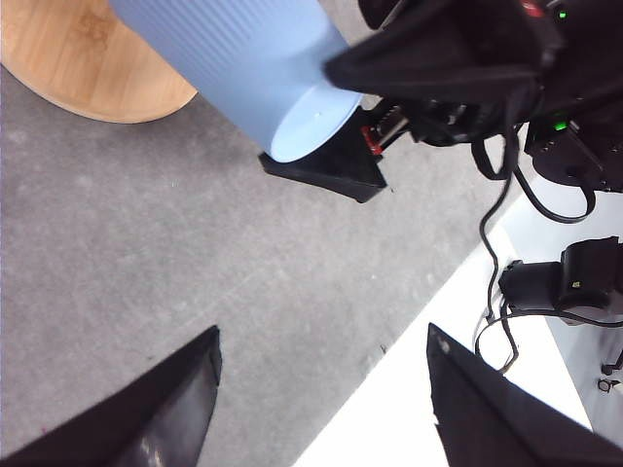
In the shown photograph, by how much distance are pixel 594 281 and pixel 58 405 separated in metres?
0.488

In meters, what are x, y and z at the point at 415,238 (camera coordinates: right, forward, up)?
(0.099, 0.480, -0.007)

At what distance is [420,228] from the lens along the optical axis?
487mm

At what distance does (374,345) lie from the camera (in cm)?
42.6

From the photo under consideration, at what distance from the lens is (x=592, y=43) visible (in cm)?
18.9

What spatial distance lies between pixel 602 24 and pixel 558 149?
0.278 ft

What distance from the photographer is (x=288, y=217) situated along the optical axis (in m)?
0.382

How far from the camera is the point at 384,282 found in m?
0.444

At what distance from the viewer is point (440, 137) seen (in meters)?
0.247

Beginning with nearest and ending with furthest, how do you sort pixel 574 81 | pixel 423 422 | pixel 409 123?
pixel 574 81 < pixel 409 123 < pixel 423 422

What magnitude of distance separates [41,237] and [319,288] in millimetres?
214

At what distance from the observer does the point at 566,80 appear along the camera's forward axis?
7.99 inches

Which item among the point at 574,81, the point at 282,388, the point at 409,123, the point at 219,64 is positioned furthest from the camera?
the point at 282,388

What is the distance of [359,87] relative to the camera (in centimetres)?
17.4

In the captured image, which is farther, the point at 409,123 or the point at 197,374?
the point at 409,123

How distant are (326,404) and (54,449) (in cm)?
33.7

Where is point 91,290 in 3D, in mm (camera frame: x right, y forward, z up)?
(-148, 283, -37)

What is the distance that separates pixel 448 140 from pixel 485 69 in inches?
3.03

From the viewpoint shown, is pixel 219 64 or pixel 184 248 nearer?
pixel 219 64

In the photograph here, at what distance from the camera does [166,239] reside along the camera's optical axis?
31.6 centimetres

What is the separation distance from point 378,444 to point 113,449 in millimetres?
389

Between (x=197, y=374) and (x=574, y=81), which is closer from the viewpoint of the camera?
(x=197, y=374)

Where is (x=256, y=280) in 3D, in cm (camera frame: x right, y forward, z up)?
(-5.4, 35.6, -3.9)
